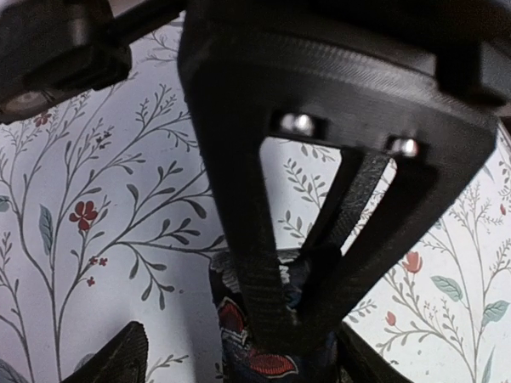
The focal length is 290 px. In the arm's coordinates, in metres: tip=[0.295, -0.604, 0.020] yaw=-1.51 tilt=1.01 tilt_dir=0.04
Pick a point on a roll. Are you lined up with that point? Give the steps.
Roll: at (260, 357)
Spot straight below the gripper: (237, 337)
Offset right in the picture ≈ 0.008 m
Offset up in the picture ≈ -0.007 m
Picture right, in the arm's axes = (cos(yaw), sin(yaw)) = (cos(-1.51), sin(-1.51)) = (0.061, -0.998)
Picture up, in the arm's axes = (-sin(yaw), cos(yaw)) = (0.998, 0.061)
Move = offset right · picture right + offset up · picture up = 0.008 · (0.061, -0.998) + (-0.007) · (0.998, 0.061) = (-0.006, -0.008) m
Target = tip + move = (0.295, -0.604) + (-0.006, -0.008) = (0.289, -0.612) m
Length of the move = √((-0.006)² + (-0.008)²) = 0.010 m
Lined up (within 0.02 m)? 0.010 < 0.02, so yes
